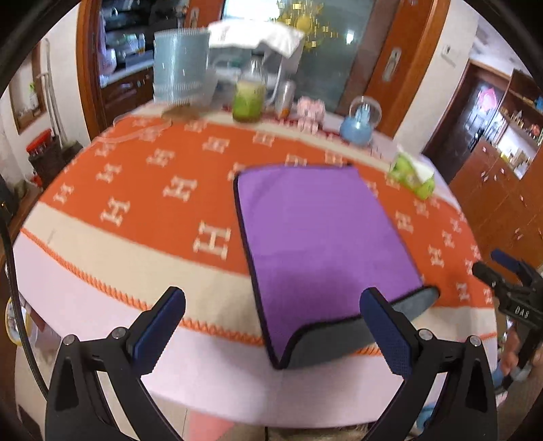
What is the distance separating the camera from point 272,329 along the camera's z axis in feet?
0.699

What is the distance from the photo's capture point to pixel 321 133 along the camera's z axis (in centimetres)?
54.9

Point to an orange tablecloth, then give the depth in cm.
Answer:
(136, 210), 27.3 cm

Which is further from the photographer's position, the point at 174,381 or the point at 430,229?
the point at 430,229

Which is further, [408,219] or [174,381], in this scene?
[408,219]

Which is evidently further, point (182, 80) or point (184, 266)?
point (182, 80)

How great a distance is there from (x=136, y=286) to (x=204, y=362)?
121 millimetres

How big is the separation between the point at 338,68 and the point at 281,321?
2.774ft

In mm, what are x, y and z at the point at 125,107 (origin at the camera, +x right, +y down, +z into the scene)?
(-1097, -926, 1092)

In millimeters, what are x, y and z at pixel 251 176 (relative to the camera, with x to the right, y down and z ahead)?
(-32, -92, 355)

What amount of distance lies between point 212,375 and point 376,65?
95.3 cm

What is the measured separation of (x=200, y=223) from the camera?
284 mm

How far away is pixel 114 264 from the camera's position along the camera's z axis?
8.56 inches

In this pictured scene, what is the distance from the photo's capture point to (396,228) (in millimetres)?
359

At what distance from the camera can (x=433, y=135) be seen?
2.201 meters

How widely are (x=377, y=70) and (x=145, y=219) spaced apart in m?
0.866

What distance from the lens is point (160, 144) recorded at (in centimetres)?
38.2

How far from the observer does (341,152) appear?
0.499 meters
